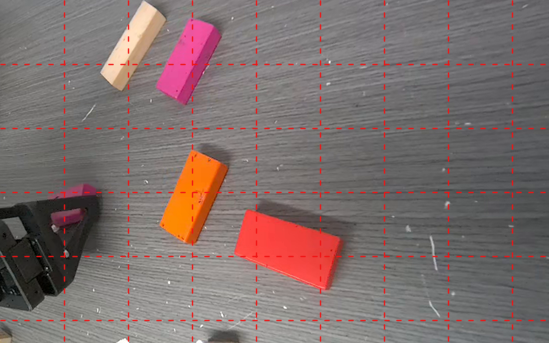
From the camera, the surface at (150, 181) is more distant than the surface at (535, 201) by 3.3 in.
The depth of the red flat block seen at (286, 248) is 8.3 in.
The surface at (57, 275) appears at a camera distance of 8.5 in.
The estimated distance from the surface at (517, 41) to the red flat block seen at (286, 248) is 6.1 in.
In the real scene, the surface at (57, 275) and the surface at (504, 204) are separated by 10.7 in, point to point.
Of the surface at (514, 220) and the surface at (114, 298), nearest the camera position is the surface at (514, 220).
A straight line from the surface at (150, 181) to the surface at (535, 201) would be 9.5 in long.
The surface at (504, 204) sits 7.8 in from the camera.
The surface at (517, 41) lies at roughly 8.5 in from the camera.
